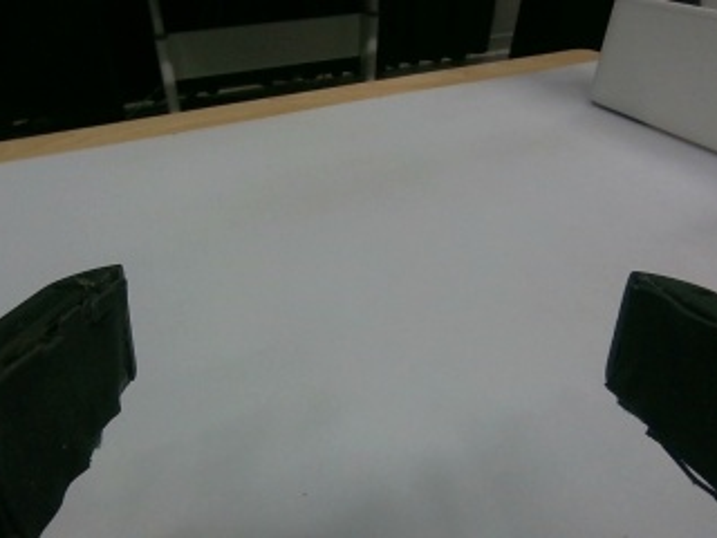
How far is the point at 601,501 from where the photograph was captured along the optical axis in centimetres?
17.7

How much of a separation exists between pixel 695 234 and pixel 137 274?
0.334 m

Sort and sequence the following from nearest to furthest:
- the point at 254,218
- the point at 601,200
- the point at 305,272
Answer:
the point at 305,272 → the point at 254,218 → the point at 601,200

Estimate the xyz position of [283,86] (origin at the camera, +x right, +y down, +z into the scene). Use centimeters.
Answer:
(-33.5, -80.8, 213.5)

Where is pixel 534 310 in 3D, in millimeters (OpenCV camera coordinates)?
(88, 21, 253)

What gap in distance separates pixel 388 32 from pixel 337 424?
7.979 feet

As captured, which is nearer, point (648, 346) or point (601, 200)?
point (648, 346)

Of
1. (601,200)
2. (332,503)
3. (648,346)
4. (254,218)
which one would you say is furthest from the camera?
(601,200)

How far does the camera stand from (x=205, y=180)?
342 millimetres

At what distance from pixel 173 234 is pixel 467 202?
19.1 centimetres

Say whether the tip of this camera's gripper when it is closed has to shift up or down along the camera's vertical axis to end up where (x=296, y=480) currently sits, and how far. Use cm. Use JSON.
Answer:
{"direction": "down", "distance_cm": 7.0}

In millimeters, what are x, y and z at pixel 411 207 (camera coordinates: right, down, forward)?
(34, -41, 324)

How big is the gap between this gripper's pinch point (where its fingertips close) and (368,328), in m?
0.125

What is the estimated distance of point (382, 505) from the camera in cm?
17.1

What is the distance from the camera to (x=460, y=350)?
0.229 metres

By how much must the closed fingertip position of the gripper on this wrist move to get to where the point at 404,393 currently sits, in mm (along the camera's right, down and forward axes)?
(17, 45, 95)

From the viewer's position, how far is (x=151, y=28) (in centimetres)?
151.7

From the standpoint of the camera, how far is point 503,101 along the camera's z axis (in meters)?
0.479

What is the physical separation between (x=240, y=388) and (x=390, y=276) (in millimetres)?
104

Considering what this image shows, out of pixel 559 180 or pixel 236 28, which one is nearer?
pixel 559 180

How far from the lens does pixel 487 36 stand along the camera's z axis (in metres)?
2.564

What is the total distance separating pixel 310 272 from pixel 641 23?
359 millimetres

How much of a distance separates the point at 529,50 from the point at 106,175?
146.2 centimetres

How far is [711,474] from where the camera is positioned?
76 mm

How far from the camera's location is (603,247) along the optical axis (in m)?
0.298

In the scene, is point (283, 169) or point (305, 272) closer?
point (305, 272)

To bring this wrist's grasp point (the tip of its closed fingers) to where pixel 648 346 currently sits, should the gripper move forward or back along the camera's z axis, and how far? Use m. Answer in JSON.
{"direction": "back", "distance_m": 0.028}
